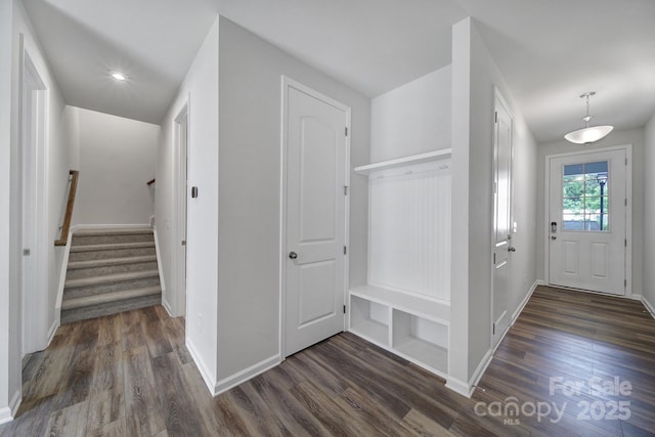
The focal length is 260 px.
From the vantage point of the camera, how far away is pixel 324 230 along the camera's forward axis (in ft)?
7.83

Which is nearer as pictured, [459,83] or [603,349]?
[459,83]

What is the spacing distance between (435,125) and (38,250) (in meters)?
3.69

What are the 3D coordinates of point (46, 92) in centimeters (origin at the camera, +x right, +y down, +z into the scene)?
(-245, -110, 223)

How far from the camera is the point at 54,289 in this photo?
8.84ft

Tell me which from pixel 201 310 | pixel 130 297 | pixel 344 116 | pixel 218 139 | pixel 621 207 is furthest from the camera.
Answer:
pixel 621 207

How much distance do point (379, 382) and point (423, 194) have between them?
1.60 metres

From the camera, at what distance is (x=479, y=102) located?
1.84 metres

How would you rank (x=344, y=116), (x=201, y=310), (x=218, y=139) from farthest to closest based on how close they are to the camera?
(x=344, y=116) → (x=201, y=310) → (x=218, y=139)

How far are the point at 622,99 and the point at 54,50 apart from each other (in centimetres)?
544

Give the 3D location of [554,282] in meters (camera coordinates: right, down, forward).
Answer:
(3.88, 1.10, 4.38)

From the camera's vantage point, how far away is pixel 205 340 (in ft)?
6.32

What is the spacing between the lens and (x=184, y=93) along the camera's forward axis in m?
2.45

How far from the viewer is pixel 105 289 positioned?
10.5ft

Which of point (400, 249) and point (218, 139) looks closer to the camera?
point (218, 139)

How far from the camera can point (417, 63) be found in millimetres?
2211

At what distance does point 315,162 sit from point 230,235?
100cm

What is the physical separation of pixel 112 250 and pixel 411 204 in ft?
13.7

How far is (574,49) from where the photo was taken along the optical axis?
197 cm

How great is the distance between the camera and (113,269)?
3459 mm

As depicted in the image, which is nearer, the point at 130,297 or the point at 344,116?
the point at 344,116

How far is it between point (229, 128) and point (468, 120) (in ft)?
5.25

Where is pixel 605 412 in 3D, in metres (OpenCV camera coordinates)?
(1.72, 1.21, 1.59)
